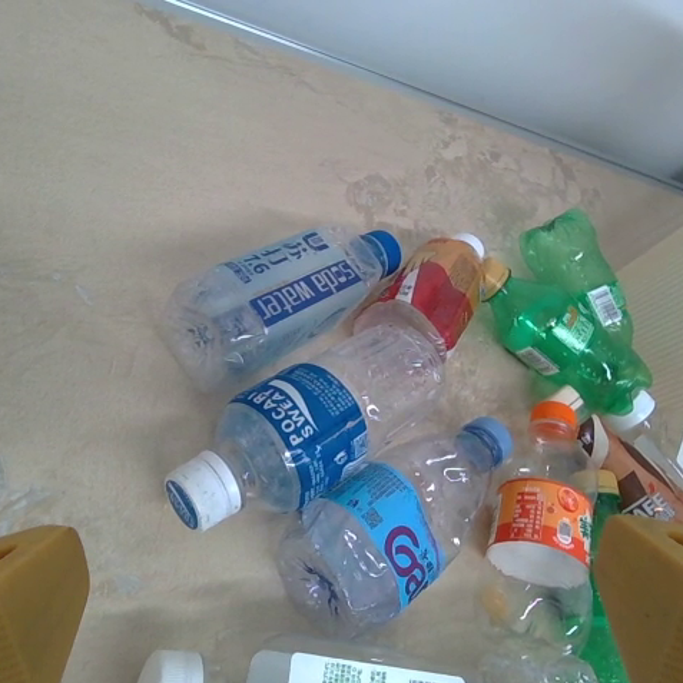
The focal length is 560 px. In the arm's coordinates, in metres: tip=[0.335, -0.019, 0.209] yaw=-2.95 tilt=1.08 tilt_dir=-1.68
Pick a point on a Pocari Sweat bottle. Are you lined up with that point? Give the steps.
Pocari Sweat bottle: at (297, 433)
Where the gripper would land if it went straight down: (119, 622)
Error right in the picture ≈ 0.051 m
Error up in the picture ≈ 0.075 m
Picture right, in the arm's axes = (cos(yaw), sin(yaw)) = (cos(-2.95), sin(-2.95)) = (-0.982, -0.190)
Picture up, in the arm's axes = (-sin(yaw), cos(yaw)) = (0.190, -0.982)
Move = error right · picture right + error up · picture up = 0.051 · (-0.982, -0.190) + 0.075 · (0.190, -0.982) = (-0.036, -0.083) m
Goal = tip + move = (0.335, -0.019) + (-0.036, -0.083) = (0.299, -0.102) m
Distance to move = √((-0.036)² + (-0.083)²) = 0.090 m
Lined up (within 0.02 m)? 0.090 ≥ 0.02, so no
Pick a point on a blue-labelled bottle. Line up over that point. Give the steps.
Blue-labelled bottle: at (373, 543)
Where the gripper would land if it went straight down: (119, 622)
Error right in the picture ≈ 0.098 m
Error up in the picture ≈ 0.035 m
Picture right, in the arm's axes = (cos(yaw), sin(yaw)) = (cos(-2.95), sin(-2.95)) = (-0.982, -0.190)
Picture up, in the arm's axes = (-sin(yaw), cos(yaw)) = (0.190, -0.982)
Move = error right · picture right + error up · picture up = 0.098 · (-0.982, -0.190) + 0.035 · (0.190, -0.982) = (-0.090, -0.053) m
Goal = tip + move = (0.335, -0.019) + (-0.090, -0.053) = (0.245, -0.072) m
Distance to move = √((-0.090)² + (-0.053)²) = 0.104 m
Lined up before moving (within 0.02 m)? 0.104 ≥ 0.02, so no
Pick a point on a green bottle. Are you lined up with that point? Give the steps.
Green bottle: at (544, 328)
Where the gripper would land if it went straight down: (119, 622)
Error right in the picture ≈ 0.254 m
Error up in the picture ≈ 0.201 m
Picture right, in the arm's axes = (cos(yaw), sin(yaw)) = (cos(-2.95), sin(-2.95)) = (-0.982, -0.190)
Picture up, in the arm's axes = (-sin(yaw), cos(yaw)) = (0.190, -0.982)
Move = error right · picture right + error up · picture up = 0.254 · (-0.982, -0.190) + 0.201 · (0.190, -0.982) = (-0.211, -0.246) m
Goal = tip + move = (0.335, -0.019) + (-0.211, -0.246) = (0.124, -0.265) m
Distance to move = √((-0.211)² + (-0.246)²) = 0.324 m
Lined up (within 0.02 m)? 0.324 ≥ 0.02, so no
